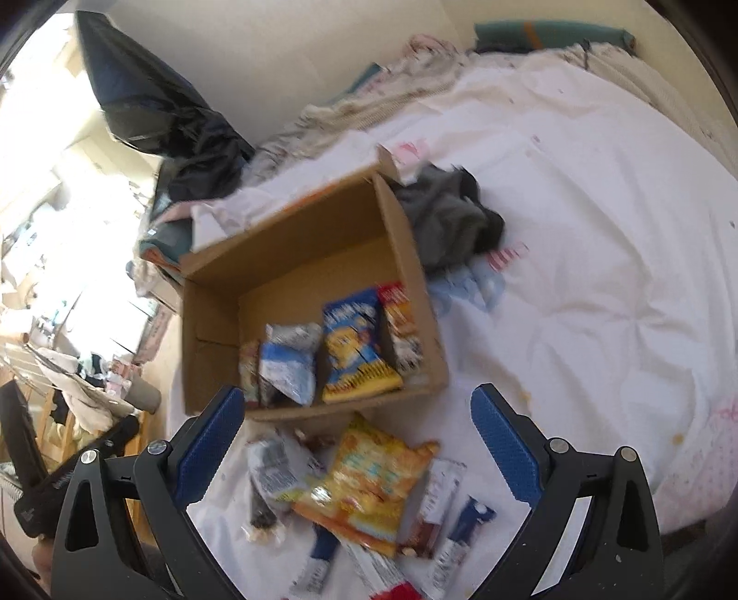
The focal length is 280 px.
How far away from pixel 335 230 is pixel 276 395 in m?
0.195

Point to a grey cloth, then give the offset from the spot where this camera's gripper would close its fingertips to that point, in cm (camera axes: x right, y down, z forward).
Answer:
(452, 216), offset (10.4, -13.6, 16.1)

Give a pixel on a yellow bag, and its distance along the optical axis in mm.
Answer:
[369,480], 189 mm

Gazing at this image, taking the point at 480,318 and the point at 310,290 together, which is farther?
the point at 310,290

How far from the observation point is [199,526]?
0.808ft

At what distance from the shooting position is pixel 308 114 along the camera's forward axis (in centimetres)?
107.5

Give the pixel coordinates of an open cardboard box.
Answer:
(207, 350)

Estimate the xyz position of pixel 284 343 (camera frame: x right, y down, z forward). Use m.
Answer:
(-0.076, 0.038, 0.289)

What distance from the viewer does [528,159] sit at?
31.8cm

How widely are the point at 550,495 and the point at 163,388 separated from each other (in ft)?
6.590

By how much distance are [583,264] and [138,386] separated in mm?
1971

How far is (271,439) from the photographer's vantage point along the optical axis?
8.87 inches

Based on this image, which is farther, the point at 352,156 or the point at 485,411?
the point at 352,156

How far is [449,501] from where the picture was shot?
7.02 inches

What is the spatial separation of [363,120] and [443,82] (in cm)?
29.7

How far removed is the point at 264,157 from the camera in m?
1.048

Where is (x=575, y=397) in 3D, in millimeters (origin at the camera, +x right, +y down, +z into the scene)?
(175, 73, 170)

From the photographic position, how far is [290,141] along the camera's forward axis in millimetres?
1108

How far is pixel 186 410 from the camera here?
0.894 feet

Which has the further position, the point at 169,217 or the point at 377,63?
the point at 377,63

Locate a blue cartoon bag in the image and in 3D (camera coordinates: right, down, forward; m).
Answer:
(352, 346), at (-0.005, 0.039, 0.279)
